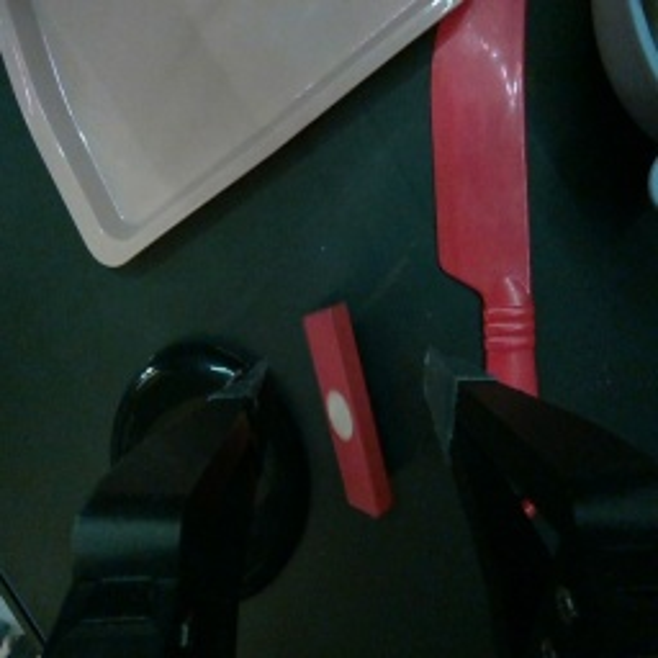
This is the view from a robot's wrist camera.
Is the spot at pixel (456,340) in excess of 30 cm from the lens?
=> no
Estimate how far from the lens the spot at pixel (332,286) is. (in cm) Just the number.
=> 19.4
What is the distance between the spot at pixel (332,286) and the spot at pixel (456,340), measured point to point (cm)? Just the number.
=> 6.0
